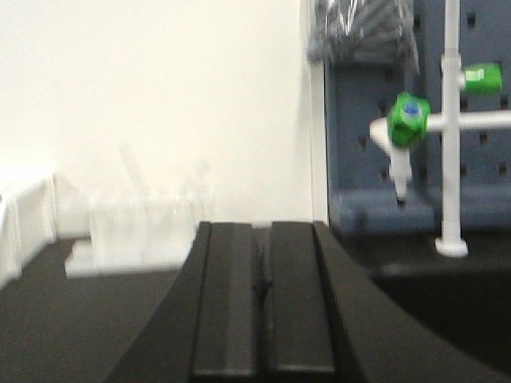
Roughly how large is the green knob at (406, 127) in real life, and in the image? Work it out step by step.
Actual span ~ 5.4 cm
Edge pixels: (403, 147), (411, 96)
Apparent span = sqrt((411 - 403)**2 + (147 - 96)**2) = 52 px
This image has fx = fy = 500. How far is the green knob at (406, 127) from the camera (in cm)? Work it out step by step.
Depth = focal length * actual span / apparent span = 500 * 5.4 / 52 = 51.9 cm
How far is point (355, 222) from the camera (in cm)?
77.3
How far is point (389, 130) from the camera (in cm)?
53.3
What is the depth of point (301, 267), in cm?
10.0
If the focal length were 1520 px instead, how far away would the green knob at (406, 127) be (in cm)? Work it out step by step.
Depth = focal length * actual span / apparent span = 1520 * 5.4 / 52 = 157.8 cm
